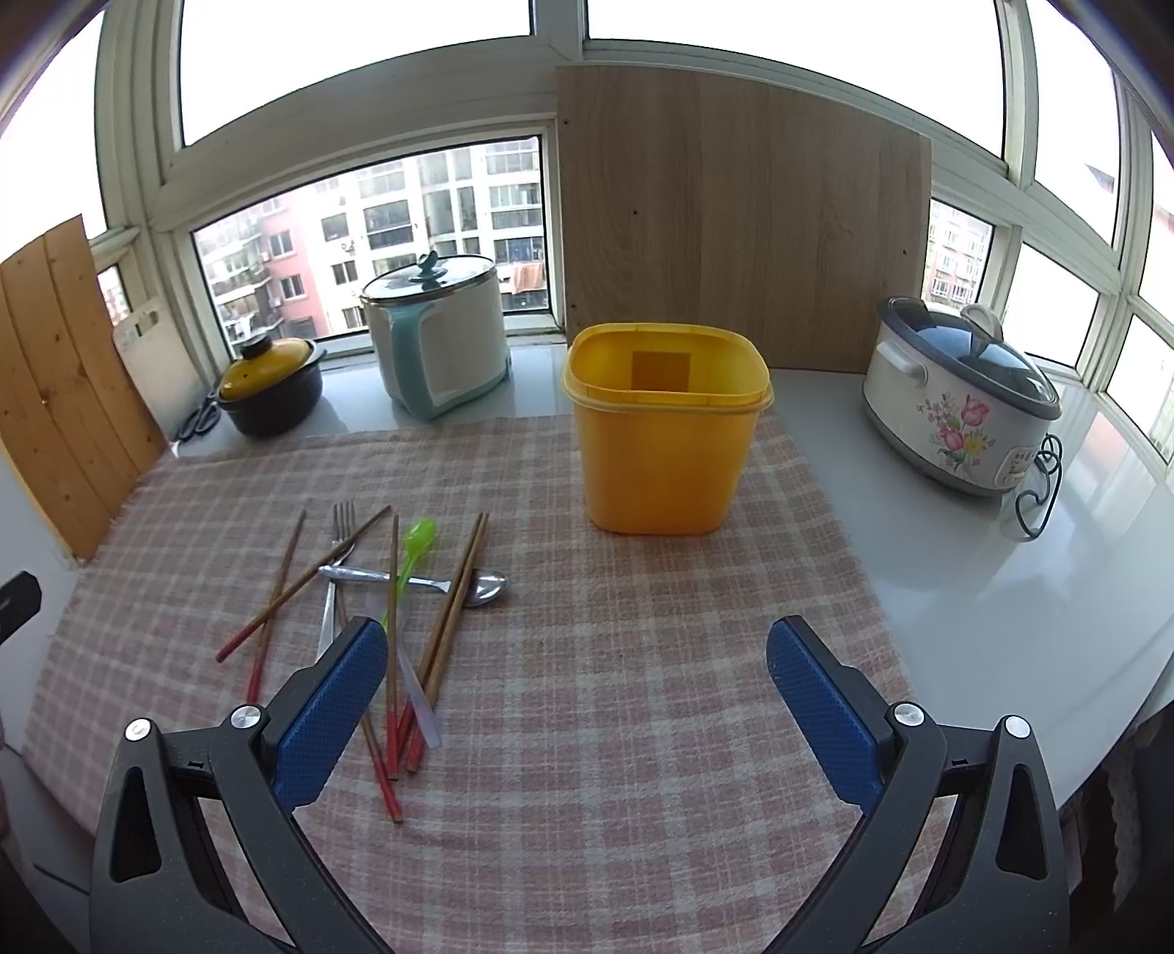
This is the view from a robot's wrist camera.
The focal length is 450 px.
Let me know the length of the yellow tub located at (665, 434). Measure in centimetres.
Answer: 17.5 centimetres.
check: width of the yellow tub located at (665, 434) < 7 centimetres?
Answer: No.
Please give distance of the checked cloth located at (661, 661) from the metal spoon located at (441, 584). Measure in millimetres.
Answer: 176 millimetres.
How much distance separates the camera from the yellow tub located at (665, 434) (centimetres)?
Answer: 28.7 centimetres.
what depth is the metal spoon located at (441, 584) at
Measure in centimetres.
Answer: 33.7 centimetres.
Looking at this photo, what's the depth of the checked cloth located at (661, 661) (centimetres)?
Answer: 28.9 centimetres.
